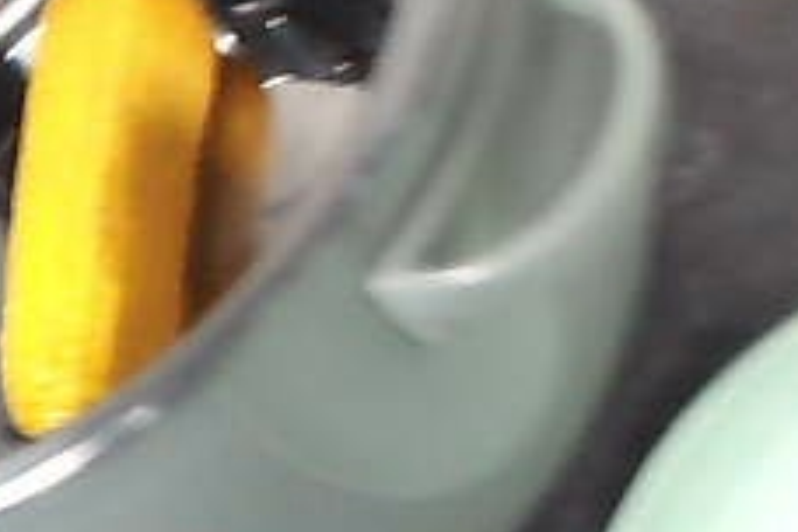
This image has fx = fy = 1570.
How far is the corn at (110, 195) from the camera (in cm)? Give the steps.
Physical span ~ 4.2 cm
Edge pixels: (14, 183), (194, 206)
Span in pixels = sqrt((194 - 14)**2 + (206 - 183)**2) = 181 px
Depth = focal length * physical span / span in pixels = 1570 * 4.2 / 181 = 36.4 cm
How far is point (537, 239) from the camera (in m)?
0.263
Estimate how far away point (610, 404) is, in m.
0.385
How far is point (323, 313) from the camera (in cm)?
27.1
